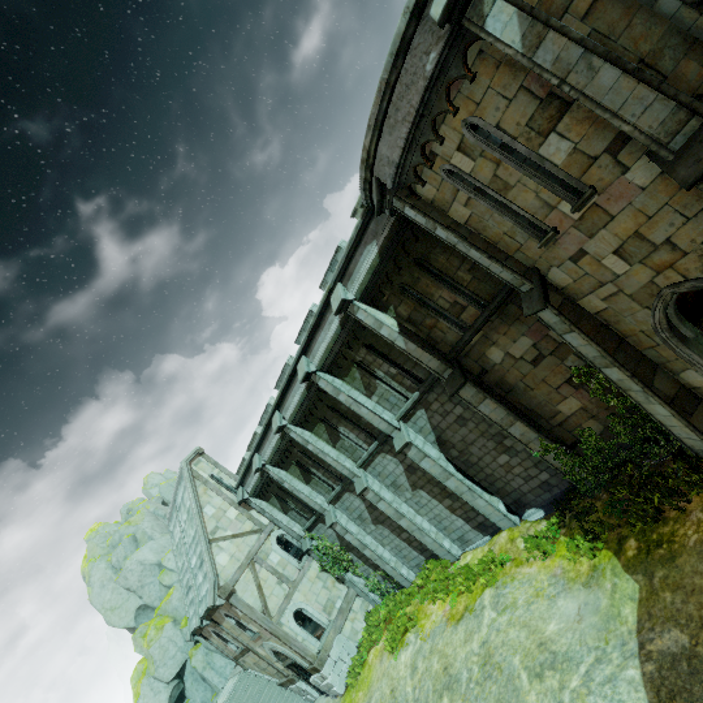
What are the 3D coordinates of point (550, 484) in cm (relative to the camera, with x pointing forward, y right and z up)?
(1364, 660, -445)

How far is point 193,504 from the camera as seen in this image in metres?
22.0

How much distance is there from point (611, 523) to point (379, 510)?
1015 centimetres

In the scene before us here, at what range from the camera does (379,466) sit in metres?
17.4

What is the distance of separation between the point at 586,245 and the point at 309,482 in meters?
16.3

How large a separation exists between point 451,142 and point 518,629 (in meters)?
12.1

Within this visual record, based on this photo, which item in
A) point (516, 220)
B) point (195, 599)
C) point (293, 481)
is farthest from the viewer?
point (195, 599)

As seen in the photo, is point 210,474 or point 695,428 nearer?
point 695,428

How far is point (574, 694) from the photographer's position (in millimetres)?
8176

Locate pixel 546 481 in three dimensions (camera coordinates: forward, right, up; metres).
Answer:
(13.64, 6.47, -4.32)

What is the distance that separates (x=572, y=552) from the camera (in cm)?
1153

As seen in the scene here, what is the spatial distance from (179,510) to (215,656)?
499 inches

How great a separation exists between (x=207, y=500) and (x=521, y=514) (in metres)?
16.2

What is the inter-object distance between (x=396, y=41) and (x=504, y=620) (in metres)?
14.1

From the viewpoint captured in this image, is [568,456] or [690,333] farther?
[568,456]

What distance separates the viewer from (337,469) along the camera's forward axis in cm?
1814

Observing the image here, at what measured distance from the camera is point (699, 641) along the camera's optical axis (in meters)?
7.16

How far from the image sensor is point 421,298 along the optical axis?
1309 cm

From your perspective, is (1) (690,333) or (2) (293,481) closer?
(1) (690,333)

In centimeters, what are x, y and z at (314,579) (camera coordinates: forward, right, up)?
(2197, -198, -1231)

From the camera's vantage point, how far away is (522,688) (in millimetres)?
9452

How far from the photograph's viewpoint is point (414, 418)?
601 inches

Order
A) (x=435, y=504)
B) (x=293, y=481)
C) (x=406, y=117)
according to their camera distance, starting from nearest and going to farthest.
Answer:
1. (x=406, y=117)
2. (x=435, y=504)
3. (x=293, y=481)
